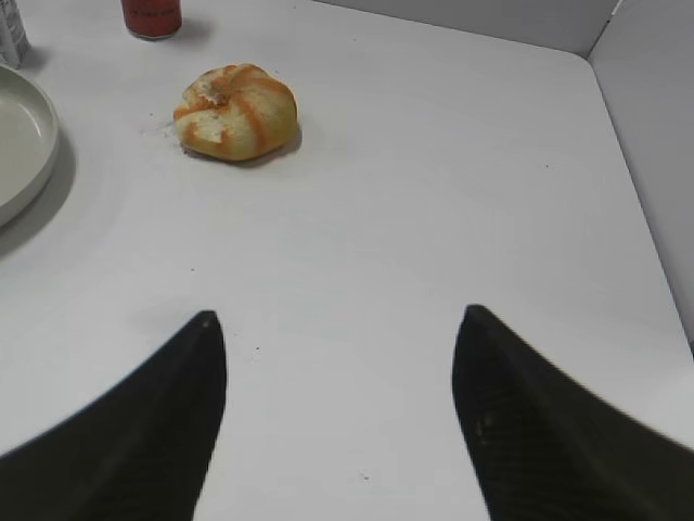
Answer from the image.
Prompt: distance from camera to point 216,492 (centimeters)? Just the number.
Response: 29.1

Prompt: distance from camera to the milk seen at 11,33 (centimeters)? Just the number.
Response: 47.5

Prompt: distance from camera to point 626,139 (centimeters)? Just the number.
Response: 51.3

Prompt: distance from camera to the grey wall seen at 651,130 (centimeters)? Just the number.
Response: 47.4

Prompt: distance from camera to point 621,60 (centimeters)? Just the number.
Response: 54.9

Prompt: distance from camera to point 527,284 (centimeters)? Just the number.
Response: 39.0

